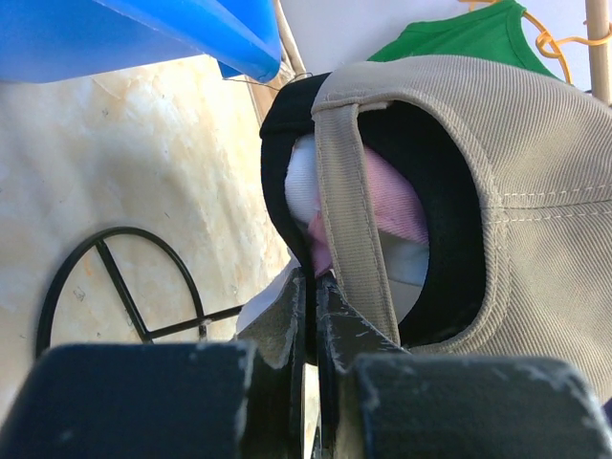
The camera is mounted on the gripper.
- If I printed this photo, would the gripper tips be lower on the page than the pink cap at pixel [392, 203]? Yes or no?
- yes
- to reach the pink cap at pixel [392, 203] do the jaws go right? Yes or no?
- yes
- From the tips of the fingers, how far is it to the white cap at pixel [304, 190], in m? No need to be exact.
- about 0.04 m
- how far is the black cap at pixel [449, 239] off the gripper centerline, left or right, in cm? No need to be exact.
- right by 5 cm
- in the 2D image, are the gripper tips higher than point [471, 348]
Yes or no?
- yes
